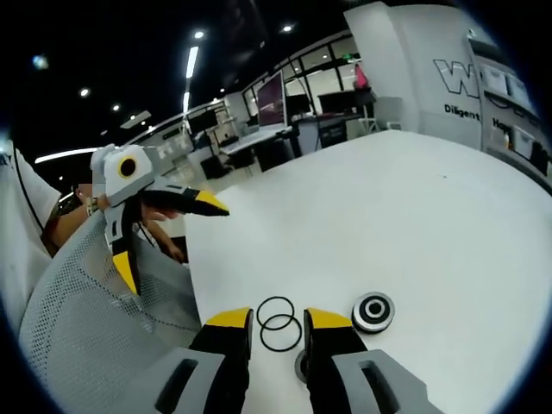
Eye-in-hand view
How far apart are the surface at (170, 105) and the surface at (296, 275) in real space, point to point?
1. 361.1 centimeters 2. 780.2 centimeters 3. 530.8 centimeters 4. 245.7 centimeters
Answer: 3
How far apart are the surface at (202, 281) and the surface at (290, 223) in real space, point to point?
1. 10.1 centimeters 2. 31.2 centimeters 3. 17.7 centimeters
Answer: 3
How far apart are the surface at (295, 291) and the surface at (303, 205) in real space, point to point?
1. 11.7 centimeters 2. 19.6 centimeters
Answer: 2
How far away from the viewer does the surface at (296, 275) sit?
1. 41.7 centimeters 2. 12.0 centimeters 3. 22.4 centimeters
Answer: 3
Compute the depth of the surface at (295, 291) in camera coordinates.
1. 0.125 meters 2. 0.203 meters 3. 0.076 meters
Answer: 2
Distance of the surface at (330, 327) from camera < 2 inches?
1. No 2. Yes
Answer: 1
